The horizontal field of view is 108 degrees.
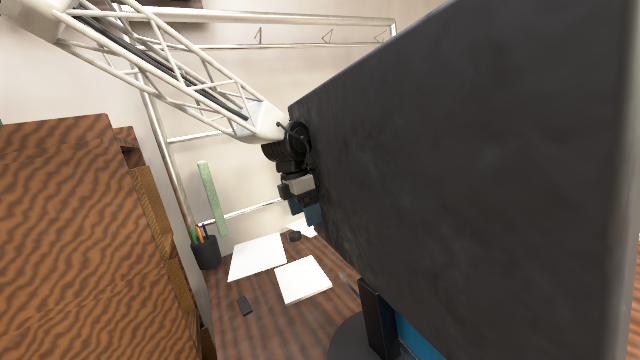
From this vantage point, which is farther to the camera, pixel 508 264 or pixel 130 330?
pixel 130 330

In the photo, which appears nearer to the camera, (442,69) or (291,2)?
(442,69)

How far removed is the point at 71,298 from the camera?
70.7cm

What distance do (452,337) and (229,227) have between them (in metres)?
1.264

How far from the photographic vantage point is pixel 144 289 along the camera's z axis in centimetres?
79.5

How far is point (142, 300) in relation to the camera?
0.795 metres

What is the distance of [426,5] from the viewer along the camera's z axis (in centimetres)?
193.2

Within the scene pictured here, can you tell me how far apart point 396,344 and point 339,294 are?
26.7 centimetres

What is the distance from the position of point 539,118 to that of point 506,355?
8.43 inches

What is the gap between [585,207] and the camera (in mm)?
140

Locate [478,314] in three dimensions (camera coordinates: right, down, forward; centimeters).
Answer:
(15.8, 13.4, 23.4)

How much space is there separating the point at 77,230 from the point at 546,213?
1.036 meters

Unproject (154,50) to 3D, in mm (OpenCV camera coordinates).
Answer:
(-265, -207, 376)

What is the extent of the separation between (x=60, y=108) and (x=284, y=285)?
3.833 ft

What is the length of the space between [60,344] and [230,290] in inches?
19.08

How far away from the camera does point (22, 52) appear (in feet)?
2.977

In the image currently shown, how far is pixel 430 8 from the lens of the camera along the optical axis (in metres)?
1.958

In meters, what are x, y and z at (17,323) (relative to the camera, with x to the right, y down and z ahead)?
(-0.847, 0.402, 0.657)

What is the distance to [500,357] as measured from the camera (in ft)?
0.732

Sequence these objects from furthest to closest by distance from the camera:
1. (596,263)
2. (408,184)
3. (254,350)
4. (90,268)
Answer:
(90,268) > (254,350) > (408,184) > (596,263)

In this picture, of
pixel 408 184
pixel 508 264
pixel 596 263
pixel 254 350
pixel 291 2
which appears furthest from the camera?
pixel 291 2

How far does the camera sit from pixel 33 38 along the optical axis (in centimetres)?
91.8
